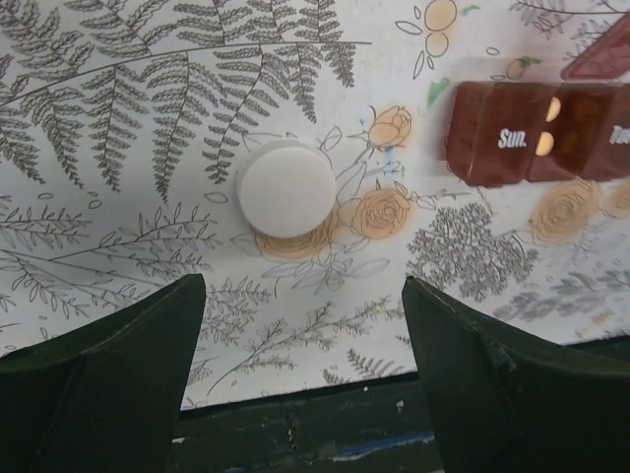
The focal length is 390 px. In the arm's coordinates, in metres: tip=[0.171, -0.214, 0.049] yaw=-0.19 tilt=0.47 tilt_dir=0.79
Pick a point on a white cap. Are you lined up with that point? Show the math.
White cap: at (285, 181)
Where the gripper would land: (285, 246)
Gap right in the image ~ -0.002 m
Gap up in the image ~ 0.035 m
Image right, in the arm's axes = (cos(yaw), sin(yaw)) = (cos(-0.19), sin(-0.19)) = (0.982, -0.189)
Image up, in the arm's axes = (-sin(yaw), cos(yaw)) = (0.189, 0.982)
Move = gap right * image right + gap up * image up = -0.002 * (0.982, -0.189) + 0.035 * (0.189, 0.982) = (0.005, 0.035) m
Target = tip + move = (0.171, -0.214) + (0.005, 0.035) = (0.176, -0.179) m
Length of the move = sqrt(0.005**2 + 0.035**2) = 0.035 m
Lined up (within 0.02 m)? 0.035 >= 0.02, so no
